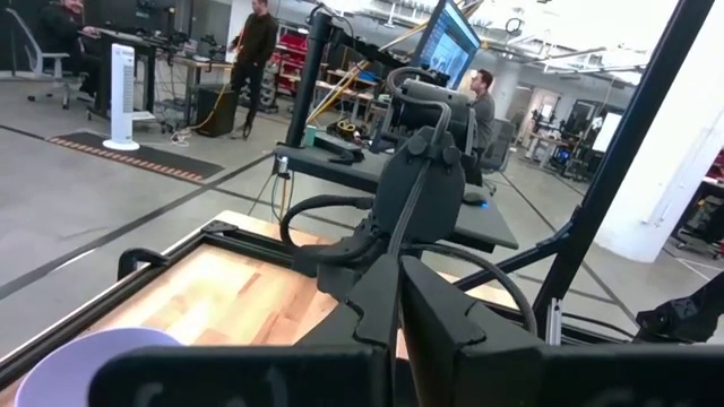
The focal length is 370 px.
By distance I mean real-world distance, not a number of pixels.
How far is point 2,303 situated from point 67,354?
1.836 m

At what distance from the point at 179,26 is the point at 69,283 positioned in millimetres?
3604

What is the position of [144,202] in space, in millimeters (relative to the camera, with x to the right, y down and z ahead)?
(-1681, -34, 2767)

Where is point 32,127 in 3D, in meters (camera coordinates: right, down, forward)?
(-3.293, -0.794, 3.585)

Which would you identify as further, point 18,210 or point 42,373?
point 18,210

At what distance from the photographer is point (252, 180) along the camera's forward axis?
3.699 metres

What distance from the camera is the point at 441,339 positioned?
0.065 metres

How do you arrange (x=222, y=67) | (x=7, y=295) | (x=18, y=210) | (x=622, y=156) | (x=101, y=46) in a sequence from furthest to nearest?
(x=222, y=67)
(x=101, y=46)
(x=18, y=210)
(x=7, y=295)
(x=622, y=156)

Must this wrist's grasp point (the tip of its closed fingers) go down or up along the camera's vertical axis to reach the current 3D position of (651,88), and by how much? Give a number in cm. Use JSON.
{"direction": "up", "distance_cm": 20.1}

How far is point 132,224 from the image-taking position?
2.460 m

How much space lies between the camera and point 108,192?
109.58 inches

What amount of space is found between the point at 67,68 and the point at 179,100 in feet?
3.846

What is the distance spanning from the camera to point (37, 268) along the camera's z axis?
1.886 meters

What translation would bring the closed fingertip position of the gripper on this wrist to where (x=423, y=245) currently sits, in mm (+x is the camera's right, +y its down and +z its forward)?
(32, 9, 156)

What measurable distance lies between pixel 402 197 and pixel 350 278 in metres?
0.080

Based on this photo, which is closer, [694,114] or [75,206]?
[75,206]

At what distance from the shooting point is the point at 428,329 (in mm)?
73

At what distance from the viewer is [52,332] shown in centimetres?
47.8

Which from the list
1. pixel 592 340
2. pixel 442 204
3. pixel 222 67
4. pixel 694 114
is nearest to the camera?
pixel 442 204

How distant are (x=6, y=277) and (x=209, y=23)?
13.319 feet

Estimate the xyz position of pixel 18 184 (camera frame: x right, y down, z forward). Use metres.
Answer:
(-2.469, -0.160, 2.583)

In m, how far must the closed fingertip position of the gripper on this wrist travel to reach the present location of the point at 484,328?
0.048

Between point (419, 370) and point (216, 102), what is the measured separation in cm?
487.2

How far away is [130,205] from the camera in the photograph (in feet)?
8.821

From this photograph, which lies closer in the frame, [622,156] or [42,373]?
[42,373]

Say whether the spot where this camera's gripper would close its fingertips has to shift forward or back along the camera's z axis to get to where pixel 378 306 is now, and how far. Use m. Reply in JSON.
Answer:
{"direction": "back", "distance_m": 0.037}

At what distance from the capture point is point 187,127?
4453 mm
